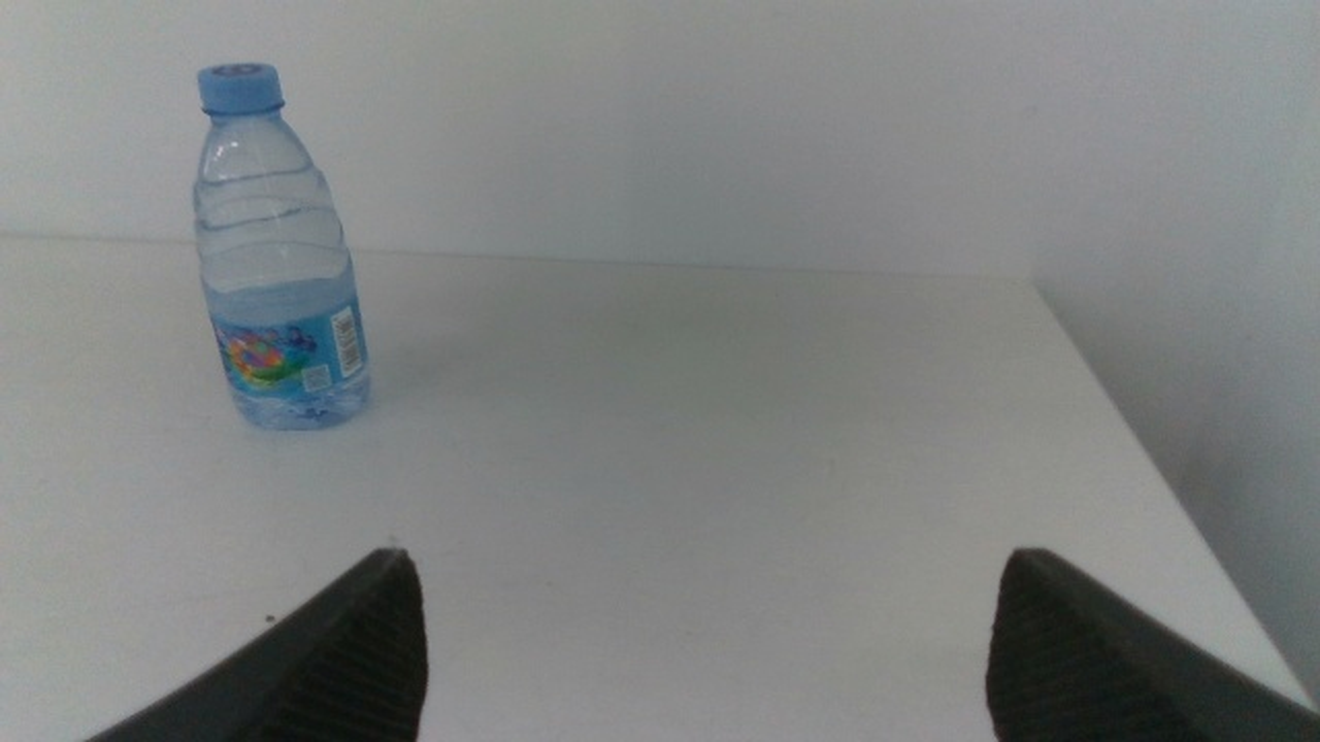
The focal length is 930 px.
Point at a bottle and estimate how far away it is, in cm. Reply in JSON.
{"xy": [273, 250], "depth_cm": 40.4}
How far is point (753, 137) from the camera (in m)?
0.587
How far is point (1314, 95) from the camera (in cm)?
55.5
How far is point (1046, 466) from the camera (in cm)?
43.5
